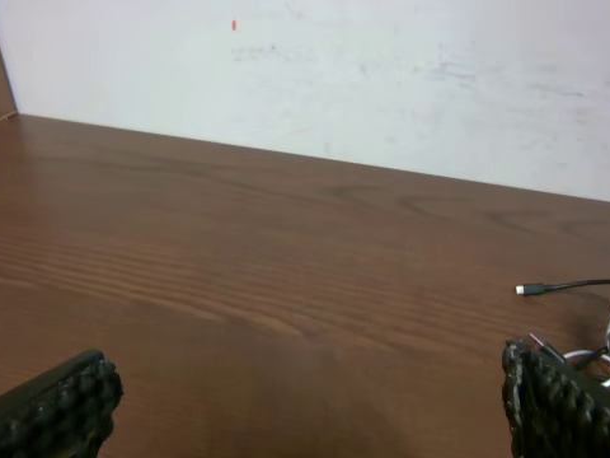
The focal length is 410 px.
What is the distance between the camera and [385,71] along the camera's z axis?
54.1 centimetres

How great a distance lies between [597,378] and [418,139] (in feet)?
1.208

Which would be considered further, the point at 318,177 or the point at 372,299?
the point at 318,177

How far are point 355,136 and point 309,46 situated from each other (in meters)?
0.136

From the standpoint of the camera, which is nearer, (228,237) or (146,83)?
(228,237)

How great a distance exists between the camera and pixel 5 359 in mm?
283

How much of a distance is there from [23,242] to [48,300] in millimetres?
97

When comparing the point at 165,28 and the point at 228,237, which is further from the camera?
the point at 165,28

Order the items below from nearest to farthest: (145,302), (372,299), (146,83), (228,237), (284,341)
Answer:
(284,341), (145,302), (372,299), (228,237), (146,83)

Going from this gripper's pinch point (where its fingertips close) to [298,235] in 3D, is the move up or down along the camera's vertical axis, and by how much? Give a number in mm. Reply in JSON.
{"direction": "up", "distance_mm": 26}

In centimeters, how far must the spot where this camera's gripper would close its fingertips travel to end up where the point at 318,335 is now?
23.5

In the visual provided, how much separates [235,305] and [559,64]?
48.9cm

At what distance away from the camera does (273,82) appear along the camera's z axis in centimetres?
57.1

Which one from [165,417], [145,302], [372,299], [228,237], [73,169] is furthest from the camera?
[73,169]

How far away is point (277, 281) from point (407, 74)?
1.113ft

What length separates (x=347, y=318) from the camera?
0.342 m

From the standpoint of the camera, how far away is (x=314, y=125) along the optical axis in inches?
23.35

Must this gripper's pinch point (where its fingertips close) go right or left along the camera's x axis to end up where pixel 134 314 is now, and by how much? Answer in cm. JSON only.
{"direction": "left", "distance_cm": 13.6}

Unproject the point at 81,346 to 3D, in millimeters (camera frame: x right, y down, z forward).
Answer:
(-159, 84, 297)

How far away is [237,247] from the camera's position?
41.3cm

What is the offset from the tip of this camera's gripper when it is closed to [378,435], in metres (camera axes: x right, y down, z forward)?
(0.044, 0.096, 0.161)

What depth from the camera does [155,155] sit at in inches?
22.79

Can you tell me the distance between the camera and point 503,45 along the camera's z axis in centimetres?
50.3

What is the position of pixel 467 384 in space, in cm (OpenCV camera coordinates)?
(11.7, 11.3, 29.4)

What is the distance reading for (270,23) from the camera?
1.757 ft

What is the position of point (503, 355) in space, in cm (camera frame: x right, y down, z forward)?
(15.8, 10.0, 32.1)

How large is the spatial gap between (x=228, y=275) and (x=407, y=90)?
0.351 meters
